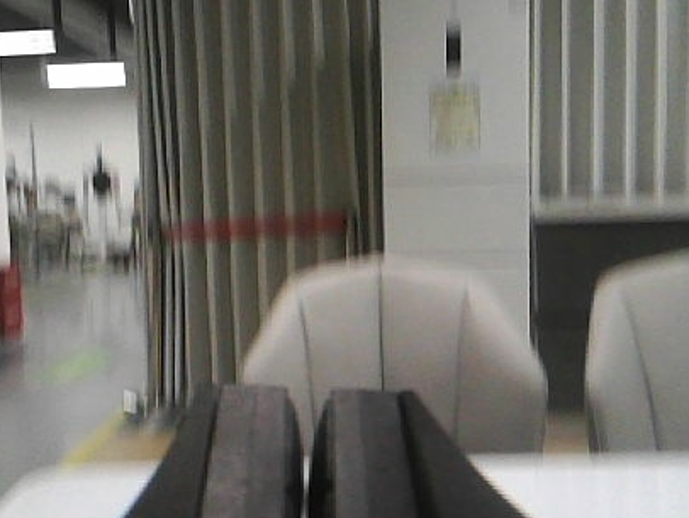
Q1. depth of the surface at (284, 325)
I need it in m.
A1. 1.36

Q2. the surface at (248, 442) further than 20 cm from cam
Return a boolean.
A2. False

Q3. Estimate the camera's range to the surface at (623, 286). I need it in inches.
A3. 55

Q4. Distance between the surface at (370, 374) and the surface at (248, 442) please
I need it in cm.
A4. 132

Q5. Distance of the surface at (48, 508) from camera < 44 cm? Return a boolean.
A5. False

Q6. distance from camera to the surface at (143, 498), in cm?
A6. 9

